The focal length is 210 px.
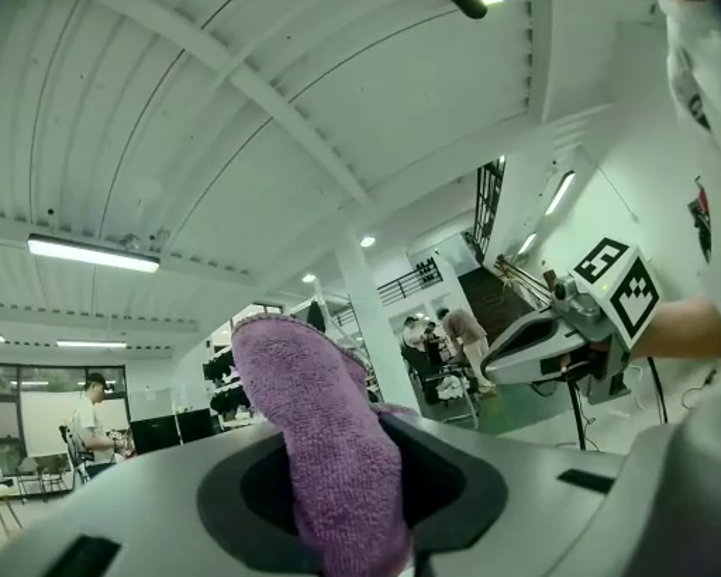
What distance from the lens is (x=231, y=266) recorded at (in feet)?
8.065

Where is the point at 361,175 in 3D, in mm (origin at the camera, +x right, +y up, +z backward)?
(15, 1102, -1960)

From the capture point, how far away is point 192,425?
1.370 meters

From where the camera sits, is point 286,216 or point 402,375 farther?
point 286,216

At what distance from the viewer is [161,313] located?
2.643m

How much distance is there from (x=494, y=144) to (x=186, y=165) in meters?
2.669

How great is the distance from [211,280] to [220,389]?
51.27 inches

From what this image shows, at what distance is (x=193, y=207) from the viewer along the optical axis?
1.520 meters

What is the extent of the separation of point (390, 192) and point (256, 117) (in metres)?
1.383

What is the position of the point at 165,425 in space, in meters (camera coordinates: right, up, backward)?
(-1.642, -1.128, -1.164)

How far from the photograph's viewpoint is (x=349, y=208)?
225.3 cm

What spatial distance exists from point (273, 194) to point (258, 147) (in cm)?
49.6

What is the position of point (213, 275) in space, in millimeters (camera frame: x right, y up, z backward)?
(-1751, 189, -2229)

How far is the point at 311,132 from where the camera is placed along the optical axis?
131.5cm

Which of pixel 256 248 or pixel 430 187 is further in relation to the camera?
pixel 256 248

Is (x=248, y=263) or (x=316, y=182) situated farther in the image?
(x=248, y=263)

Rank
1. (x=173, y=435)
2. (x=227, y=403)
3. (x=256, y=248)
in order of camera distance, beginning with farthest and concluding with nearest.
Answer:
(x=256, y=248)
(x=227, y=403)
(x=173, y=435)

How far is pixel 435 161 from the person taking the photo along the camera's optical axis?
1933 millimetres

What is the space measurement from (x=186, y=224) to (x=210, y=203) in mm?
356

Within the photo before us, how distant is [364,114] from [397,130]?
352 mm

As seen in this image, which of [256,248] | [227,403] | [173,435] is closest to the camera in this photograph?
[173,435]

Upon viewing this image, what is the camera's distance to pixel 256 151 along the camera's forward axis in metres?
1.370

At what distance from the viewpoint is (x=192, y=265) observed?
2.017 meters
